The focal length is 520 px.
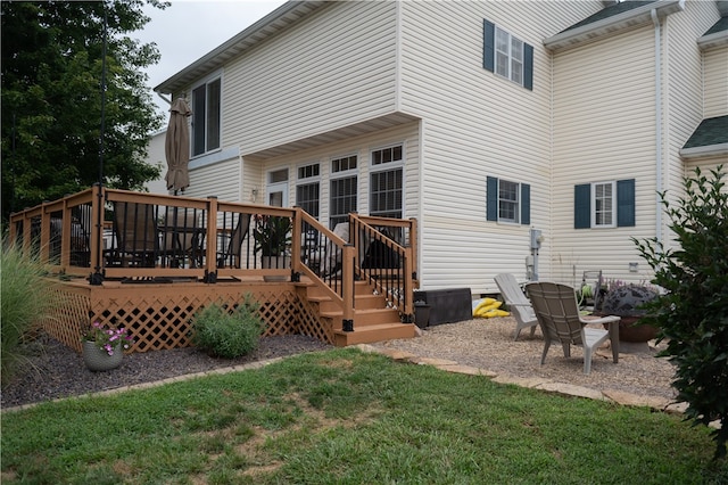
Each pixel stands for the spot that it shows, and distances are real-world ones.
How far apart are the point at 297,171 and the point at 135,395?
8.62m

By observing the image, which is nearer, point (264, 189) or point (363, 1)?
point (363, 1)

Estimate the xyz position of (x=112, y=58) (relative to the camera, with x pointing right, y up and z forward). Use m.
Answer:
(-6.53, 4.76, 13.52)

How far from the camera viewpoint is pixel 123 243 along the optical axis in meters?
5.81

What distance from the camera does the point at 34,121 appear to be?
1183 cm

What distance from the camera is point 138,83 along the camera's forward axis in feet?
54.7

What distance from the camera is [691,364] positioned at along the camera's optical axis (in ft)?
8.60

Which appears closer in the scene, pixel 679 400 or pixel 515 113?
pixel 679 400

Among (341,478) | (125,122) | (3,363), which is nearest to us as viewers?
(341,478)

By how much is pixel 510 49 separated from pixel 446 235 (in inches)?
186

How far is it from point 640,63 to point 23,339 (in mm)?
11937

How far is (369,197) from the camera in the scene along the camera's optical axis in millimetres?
10445

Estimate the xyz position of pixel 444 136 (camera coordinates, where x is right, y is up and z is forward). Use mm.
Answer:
(1503, 1993, 9773)

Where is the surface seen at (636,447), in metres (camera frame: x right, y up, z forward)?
(1.62, -1.22, 3.11)

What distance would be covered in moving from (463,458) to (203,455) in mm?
1516

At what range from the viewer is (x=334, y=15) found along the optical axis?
1056cm

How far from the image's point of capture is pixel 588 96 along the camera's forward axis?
11.9 metres

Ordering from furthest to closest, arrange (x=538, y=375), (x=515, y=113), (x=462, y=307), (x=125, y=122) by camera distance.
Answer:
(x=125, y=122) → (x=515, y=113) → (x=462, y=307) → (x=538, y=375)

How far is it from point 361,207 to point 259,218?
3.31 metres

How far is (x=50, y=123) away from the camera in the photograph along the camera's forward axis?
12.2 m

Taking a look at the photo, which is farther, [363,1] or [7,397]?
[363,1]

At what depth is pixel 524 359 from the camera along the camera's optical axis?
592cm

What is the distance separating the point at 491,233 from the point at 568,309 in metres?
5.48
